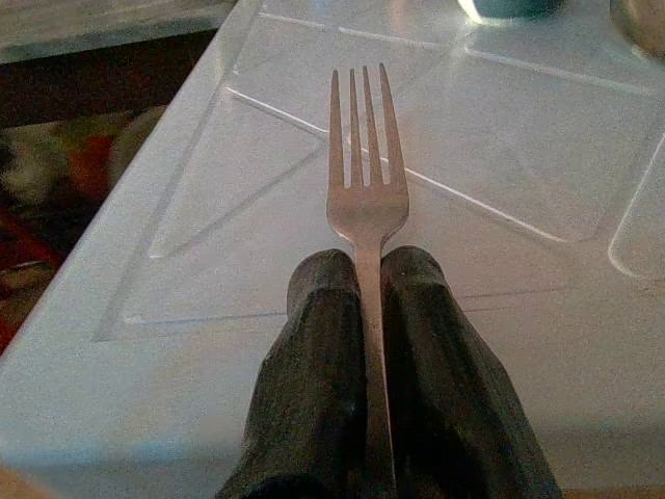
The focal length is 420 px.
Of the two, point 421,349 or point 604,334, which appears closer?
point 421,349

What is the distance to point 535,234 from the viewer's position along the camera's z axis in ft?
0.400

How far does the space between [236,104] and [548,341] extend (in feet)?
0.587

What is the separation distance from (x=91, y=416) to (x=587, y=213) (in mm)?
141

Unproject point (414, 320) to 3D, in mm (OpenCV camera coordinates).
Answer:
(13, 12, 69)

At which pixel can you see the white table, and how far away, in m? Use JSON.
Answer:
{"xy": [519, 157], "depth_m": 0.146}

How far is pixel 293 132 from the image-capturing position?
0.580 feet

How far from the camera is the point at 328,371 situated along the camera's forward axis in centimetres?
6.2

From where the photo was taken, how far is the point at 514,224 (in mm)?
126

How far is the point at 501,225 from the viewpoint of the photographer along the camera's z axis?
127 millimetres

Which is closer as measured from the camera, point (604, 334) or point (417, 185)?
point (604, 334)

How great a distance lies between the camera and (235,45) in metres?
0.292

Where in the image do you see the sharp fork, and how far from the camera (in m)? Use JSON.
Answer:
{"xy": [366, 197], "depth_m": 0.117}

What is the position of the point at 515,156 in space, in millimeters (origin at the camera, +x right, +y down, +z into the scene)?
(65, -31, 147)

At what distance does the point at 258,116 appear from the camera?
0.197 m

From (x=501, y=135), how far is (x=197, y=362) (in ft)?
0.430

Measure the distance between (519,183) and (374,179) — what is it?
0.169 feet

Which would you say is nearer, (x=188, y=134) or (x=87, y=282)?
(x=87, y=282)

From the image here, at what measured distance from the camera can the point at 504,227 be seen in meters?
0.126
